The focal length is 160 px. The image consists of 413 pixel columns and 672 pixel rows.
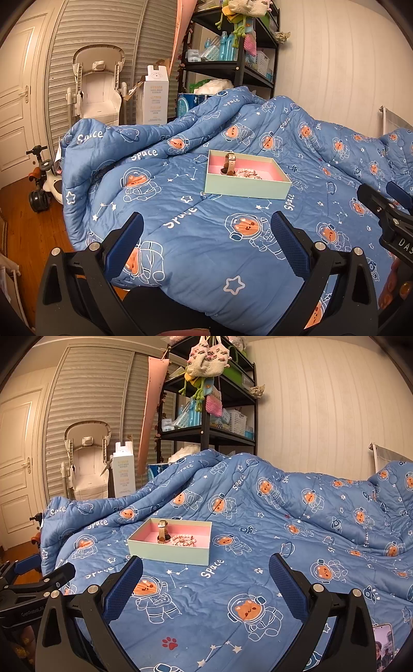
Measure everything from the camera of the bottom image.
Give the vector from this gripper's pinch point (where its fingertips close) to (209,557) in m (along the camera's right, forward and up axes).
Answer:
(0.005, 0.246, -0.080)

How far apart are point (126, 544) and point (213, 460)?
569mm

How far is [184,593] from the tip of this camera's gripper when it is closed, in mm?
182

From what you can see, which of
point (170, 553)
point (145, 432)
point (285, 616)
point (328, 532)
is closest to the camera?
point (285, 616)

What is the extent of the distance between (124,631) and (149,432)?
1.068 meters

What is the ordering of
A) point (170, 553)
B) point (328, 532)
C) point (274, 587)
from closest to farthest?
point (274, 587), point (170, 553), point (328, 532)

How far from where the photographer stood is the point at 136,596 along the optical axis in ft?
0.773

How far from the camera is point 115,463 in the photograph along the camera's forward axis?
2.194ft

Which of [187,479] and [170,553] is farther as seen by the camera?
[187,479]

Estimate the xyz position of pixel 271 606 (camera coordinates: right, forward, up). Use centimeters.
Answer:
(11.7, 22.9, -17.4)

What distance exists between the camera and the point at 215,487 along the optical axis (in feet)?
1.878

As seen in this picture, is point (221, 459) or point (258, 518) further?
point (221, 459)

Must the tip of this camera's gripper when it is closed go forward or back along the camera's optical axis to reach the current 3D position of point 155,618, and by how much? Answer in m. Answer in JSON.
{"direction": "forward", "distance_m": 0.066}

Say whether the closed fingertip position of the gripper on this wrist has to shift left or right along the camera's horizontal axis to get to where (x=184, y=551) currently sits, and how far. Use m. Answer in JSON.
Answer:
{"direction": "left", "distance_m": 0.050}

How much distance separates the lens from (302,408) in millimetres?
1008

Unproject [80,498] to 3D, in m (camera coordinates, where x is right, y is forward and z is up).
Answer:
(-1.044, 1.010, 0.096)

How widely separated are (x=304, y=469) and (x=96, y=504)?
58.74 inches

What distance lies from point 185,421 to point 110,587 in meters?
1.169

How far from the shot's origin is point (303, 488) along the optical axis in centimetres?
54.7

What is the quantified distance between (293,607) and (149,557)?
345 millimetres

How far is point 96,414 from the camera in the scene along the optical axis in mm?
1080

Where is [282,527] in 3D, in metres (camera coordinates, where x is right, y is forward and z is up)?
(0.274, 0.519, -0.061)

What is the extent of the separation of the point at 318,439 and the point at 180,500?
1.295 m

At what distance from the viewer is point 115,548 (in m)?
0.363

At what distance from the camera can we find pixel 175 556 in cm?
34.2

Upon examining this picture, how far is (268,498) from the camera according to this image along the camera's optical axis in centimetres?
57.3
